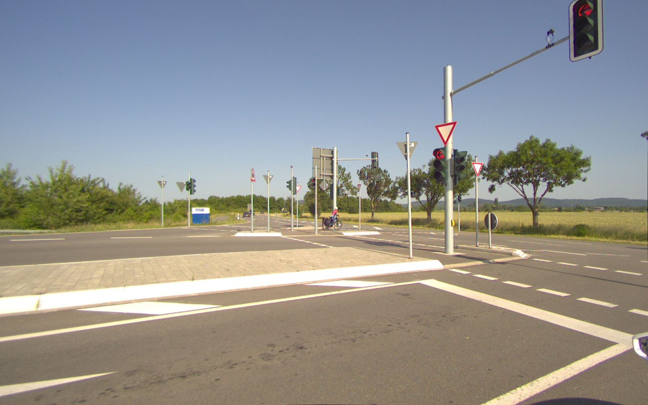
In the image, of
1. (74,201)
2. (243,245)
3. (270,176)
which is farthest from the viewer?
(74,201)

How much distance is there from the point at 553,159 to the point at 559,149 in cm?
116

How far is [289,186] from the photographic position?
2234cm

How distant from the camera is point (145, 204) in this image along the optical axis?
43704mm

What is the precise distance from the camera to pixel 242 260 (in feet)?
25.3

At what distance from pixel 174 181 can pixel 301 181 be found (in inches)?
367

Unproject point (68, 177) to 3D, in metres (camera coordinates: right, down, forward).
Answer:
(-21.56, -2.23, 27.76)

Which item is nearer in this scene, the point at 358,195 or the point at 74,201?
the point at 358,195

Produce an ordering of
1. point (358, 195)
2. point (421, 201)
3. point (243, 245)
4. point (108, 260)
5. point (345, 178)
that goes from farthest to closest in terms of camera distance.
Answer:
point (345, 178), point (421, 201), point (358, 195), point (243, 245), point (108, 260)

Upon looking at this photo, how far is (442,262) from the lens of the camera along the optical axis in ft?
27.9

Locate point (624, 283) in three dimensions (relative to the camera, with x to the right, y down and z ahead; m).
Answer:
(6.09, 1.53, 6.79)

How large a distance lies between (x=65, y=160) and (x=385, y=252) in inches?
1201

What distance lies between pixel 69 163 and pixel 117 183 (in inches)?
270

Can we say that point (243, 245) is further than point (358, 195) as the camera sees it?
No

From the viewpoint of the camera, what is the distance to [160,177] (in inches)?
835

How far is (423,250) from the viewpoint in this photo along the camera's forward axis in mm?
10900

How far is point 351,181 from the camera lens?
74060mm

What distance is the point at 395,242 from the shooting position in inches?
555

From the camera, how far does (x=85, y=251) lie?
30.7 feet

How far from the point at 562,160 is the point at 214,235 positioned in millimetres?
31651

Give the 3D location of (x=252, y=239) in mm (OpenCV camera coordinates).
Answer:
(-3127, 1417, 14095)

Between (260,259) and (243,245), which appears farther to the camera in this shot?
(243,245)

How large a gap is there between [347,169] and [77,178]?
50.1m
